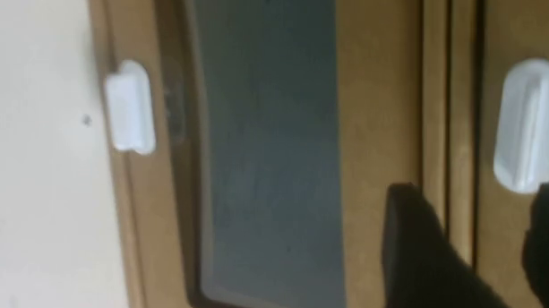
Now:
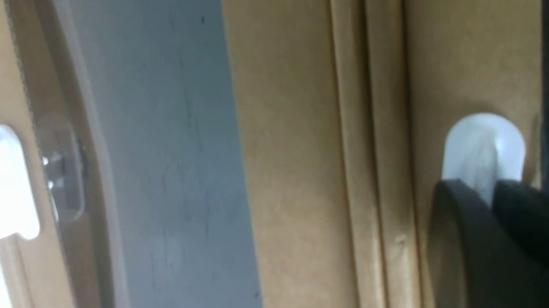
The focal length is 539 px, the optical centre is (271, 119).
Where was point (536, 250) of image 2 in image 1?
on the gripper
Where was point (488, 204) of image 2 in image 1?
on the gripper
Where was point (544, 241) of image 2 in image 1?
on the gripper
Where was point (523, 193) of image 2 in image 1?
on the gripper
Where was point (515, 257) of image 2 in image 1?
on the gripper
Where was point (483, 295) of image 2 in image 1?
on the gripper
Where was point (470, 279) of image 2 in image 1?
on the gripper
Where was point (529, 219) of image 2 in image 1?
on the gripper
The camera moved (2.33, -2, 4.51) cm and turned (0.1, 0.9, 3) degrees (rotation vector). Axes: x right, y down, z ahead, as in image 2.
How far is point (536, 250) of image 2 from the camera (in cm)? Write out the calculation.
Match in image 1: it moves with the camera, so can't triangulate
Depth ~ 8.8 cm
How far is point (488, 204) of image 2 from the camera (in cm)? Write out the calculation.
Match in image 1: it moves with the camera, so can't triangulate
Depth ~ 10.5 cm
